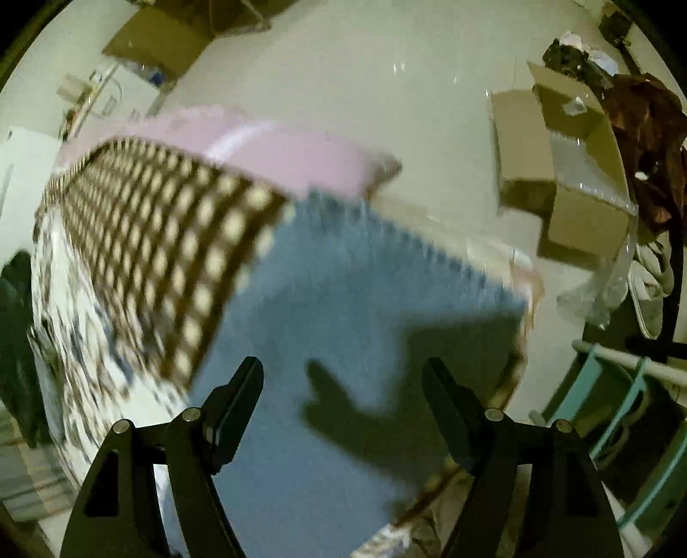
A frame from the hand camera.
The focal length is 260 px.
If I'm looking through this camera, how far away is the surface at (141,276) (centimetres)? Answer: 19.3cm
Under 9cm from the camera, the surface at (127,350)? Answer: no
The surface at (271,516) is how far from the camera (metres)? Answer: 0.165m
